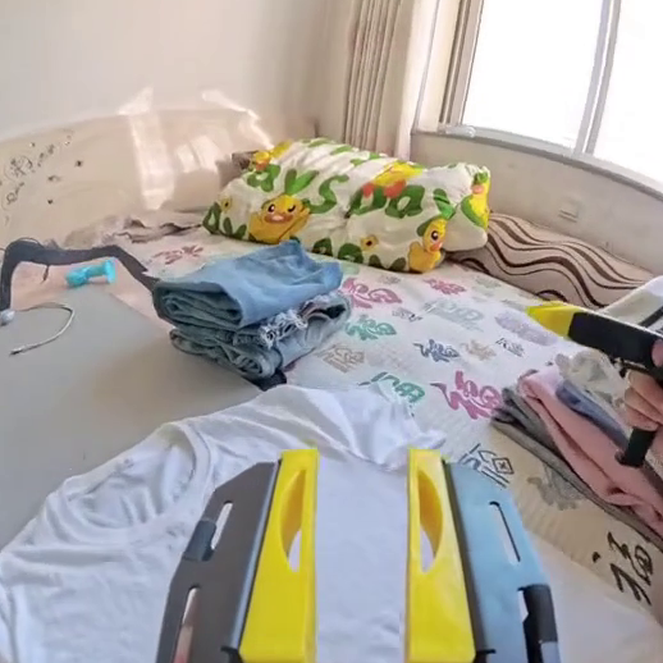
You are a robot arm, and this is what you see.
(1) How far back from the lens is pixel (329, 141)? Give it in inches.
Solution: 62.3 in.
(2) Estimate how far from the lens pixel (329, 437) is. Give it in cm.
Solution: 47.1 cm.
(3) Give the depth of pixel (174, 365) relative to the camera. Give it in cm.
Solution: 62.7 cm.
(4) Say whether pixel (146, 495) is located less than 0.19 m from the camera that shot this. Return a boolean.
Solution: False
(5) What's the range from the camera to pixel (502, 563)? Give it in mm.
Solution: 64 mm.
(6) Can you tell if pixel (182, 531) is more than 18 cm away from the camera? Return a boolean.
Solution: True
